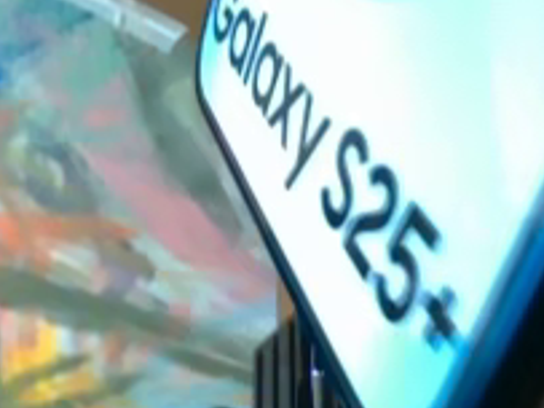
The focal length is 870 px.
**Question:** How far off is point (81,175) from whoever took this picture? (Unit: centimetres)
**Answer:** roughly 102.0cm

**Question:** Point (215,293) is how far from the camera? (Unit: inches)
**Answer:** roughly 45.4in

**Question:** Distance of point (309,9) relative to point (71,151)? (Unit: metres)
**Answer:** roughly 0.938m

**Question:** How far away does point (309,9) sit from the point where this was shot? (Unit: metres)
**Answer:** roughly 0.090m

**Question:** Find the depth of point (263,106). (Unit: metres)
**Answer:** roughly 0.099m

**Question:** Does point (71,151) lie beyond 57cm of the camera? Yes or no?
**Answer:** yes

